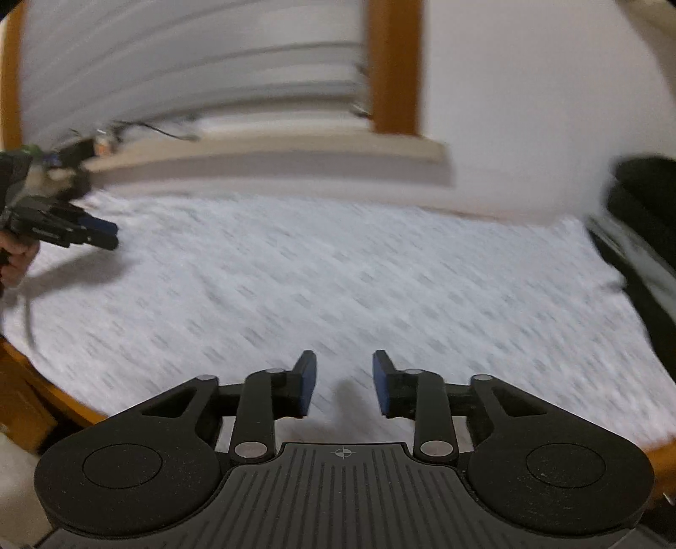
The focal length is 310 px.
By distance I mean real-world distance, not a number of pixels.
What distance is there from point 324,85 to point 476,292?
44.9 cm

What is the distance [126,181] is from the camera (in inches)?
22.69

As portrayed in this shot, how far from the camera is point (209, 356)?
0.645 feet

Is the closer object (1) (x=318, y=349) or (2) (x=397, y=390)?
(2) (x=397, y=390)

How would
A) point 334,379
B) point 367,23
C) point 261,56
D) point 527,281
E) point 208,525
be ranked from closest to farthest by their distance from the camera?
point 208,525
point 334,379
point 527,281
point 367,23
point 261,56

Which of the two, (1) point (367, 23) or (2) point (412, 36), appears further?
(1) point (367, 23)

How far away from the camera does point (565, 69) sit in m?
0.31

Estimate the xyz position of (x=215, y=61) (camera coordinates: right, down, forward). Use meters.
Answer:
(-0.267, -0.450, 0.480)

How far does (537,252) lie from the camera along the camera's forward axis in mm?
342

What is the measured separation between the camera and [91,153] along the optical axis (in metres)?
0.52

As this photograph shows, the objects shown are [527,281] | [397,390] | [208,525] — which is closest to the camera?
[208,525]

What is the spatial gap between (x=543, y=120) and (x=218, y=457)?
529 millimetres

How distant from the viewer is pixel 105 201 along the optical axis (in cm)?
49.9

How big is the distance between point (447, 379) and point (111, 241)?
35.6cm

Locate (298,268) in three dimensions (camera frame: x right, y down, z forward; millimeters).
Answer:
(-46, -15, 293)

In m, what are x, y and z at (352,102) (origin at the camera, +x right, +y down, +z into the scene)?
(0.008, -0.330, 0.508)

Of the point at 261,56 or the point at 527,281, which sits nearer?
the point at 527,281

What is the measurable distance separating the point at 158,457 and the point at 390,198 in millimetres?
485

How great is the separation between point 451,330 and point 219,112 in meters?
0.62

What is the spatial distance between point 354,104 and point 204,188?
0.32 m

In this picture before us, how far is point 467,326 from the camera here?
230mm

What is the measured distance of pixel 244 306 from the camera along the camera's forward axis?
245 mm

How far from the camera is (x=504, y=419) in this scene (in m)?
0.06
